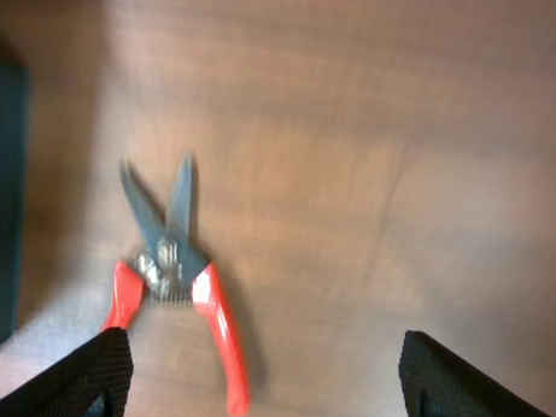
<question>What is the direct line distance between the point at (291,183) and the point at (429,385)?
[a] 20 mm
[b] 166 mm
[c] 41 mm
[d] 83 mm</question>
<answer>[b] 166 mm</answer>
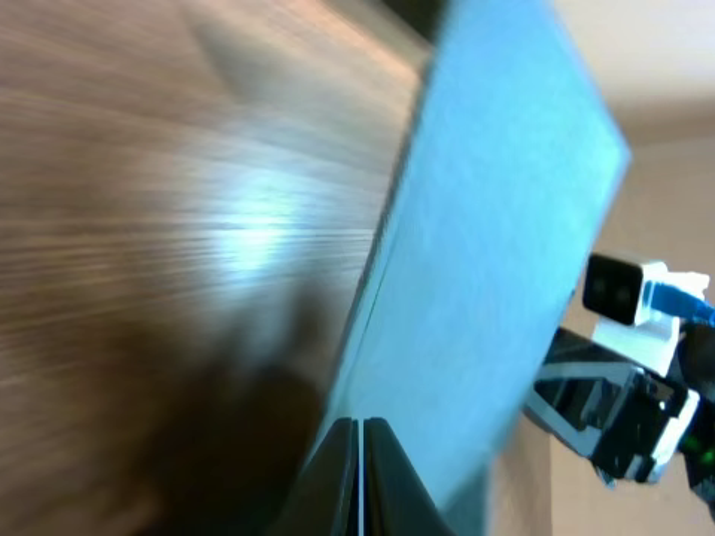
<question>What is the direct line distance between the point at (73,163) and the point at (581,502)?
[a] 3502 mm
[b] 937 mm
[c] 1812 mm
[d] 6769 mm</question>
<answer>[b] 937 mm</answer>
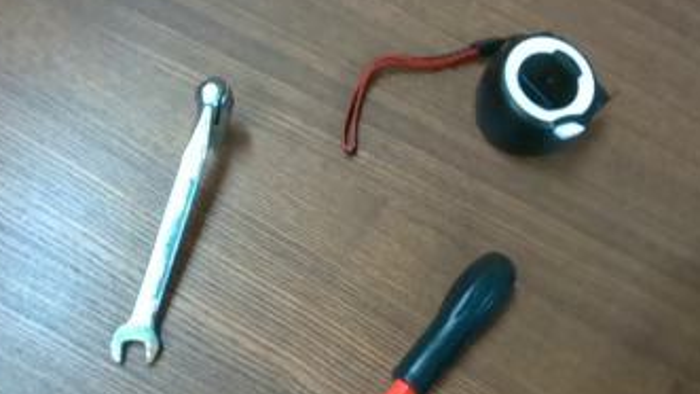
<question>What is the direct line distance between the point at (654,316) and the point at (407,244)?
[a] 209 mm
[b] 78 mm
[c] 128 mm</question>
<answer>[c] 128 mm</answer>
